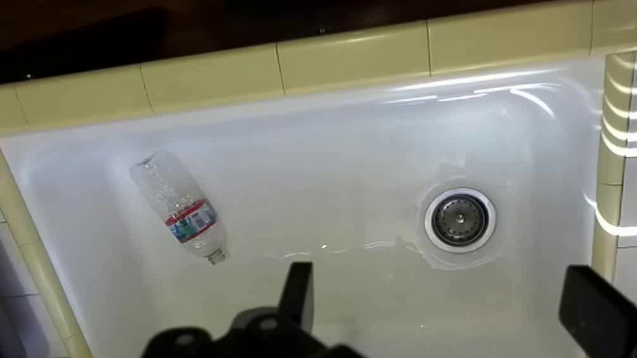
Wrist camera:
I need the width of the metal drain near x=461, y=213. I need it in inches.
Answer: That'd be about 4.2 in.
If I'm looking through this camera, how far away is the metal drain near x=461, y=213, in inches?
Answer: Estimated at 28.0 in.
